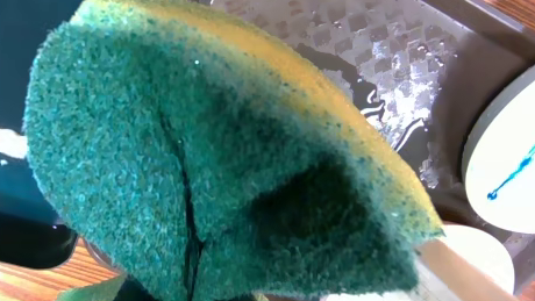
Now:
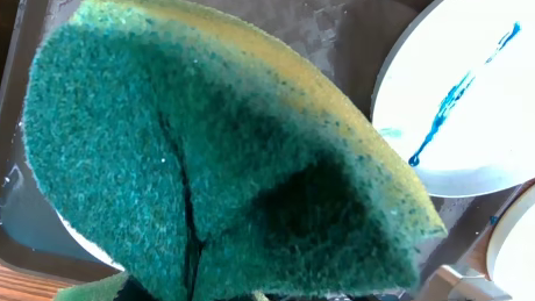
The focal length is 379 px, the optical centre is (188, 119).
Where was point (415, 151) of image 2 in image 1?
[496, 187]
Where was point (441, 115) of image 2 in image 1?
[529, 157]
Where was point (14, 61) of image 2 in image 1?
hidden
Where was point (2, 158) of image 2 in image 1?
hidden
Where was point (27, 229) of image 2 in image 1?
hidden
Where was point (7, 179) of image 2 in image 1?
hidden
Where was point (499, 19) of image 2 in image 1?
out of view
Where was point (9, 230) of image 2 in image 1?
hidden
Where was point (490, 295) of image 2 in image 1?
out of view
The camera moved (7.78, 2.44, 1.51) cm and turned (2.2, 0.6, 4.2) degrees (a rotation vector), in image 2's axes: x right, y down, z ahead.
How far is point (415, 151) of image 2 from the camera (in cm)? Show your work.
In image 1: (496, 187)
Lens distortion: too large to triangulate
Depth ≈ 29.4 cm
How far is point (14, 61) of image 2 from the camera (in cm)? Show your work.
In image 1: hidden, so can't triangulate
Depth ≈ 23.3 cm
